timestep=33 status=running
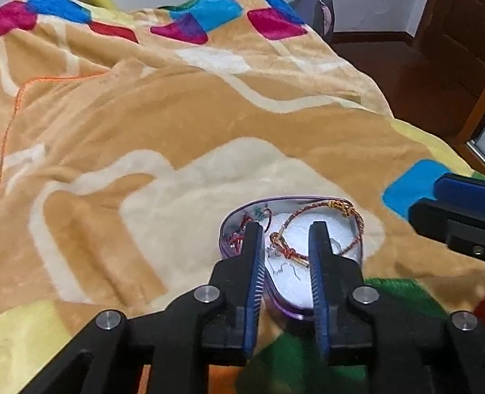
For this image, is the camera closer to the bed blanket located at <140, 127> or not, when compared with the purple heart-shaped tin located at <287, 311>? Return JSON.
{"answer": false}
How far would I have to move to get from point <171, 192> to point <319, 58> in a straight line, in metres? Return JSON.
{"answer_m": 0.48}
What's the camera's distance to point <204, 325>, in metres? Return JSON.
{"answer_m": 0.08}
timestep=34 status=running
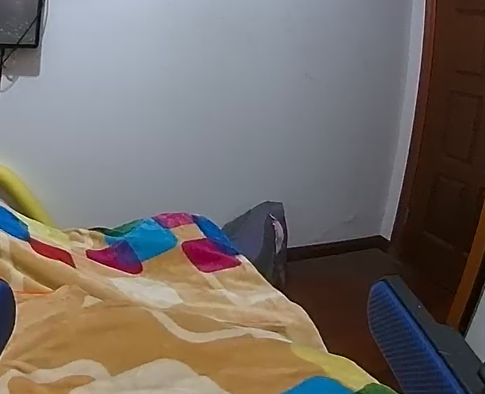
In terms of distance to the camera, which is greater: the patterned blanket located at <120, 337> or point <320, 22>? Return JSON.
{"answer": "point <320, 22>"}
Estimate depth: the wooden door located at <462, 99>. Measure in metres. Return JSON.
{"answer_m": 1.89}
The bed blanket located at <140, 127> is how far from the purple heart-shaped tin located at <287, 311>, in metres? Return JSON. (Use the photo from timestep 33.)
{"answer_m": 0.21}
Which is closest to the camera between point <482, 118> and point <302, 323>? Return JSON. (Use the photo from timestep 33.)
{"answer": "point <302, 323>"}
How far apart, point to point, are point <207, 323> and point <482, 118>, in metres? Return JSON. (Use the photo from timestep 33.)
{"answer_m": 1.31}
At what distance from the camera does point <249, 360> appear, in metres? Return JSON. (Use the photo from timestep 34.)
{"answer_m": 0.53}
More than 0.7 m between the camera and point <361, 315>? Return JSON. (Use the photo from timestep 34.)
{"answer": true}
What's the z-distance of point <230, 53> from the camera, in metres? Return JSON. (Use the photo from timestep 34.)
{"answer_m": 1.69}
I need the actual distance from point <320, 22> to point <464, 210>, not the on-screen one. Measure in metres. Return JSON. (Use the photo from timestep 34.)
{"answer_m": 1.13}
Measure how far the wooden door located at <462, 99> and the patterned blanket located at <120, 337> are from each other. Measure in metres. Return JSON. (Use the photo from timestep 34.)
{"answer_m": 1.97}
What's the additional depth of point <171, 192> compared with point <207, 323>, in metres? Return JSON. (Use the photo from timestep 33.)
{"answer_m": 0.19}
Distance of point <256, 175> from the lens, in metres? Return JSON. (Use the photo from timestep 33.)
{"answer_m": 0.29}
